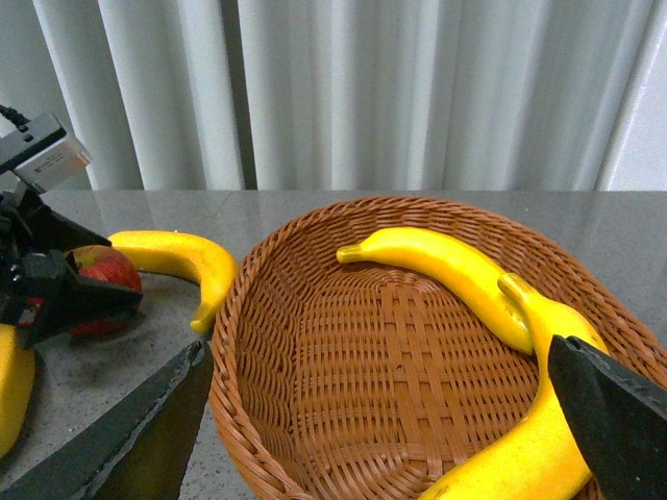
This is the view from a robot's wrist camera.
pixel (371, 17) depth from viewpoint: 54.2 cm
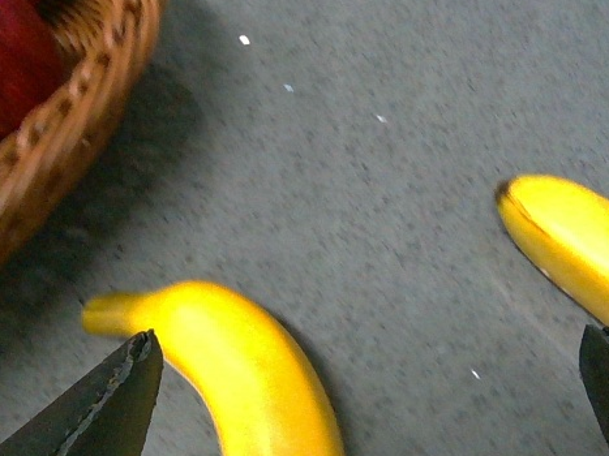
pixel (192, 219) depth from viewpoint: 24.6 cm
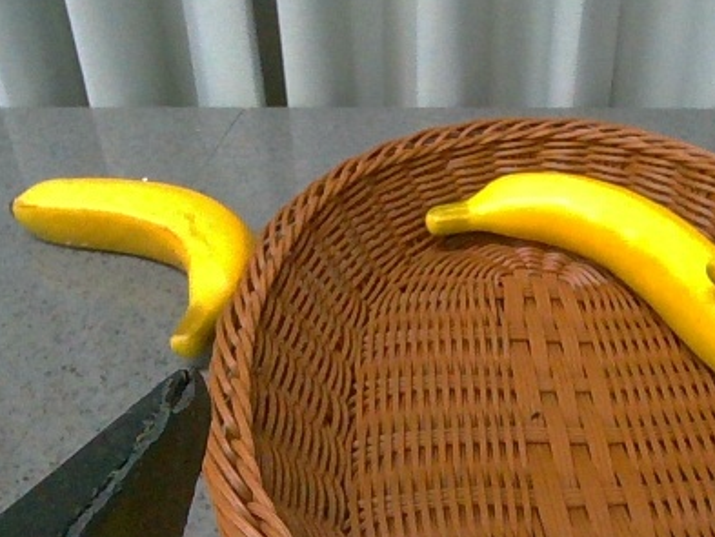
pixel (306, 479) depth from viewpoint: 25.6 cm
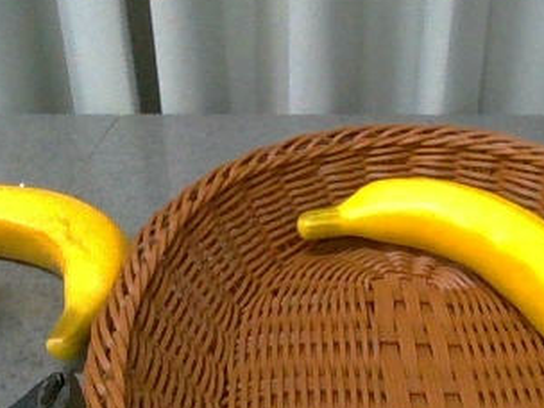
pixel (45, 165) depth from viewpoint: 55.1 cm
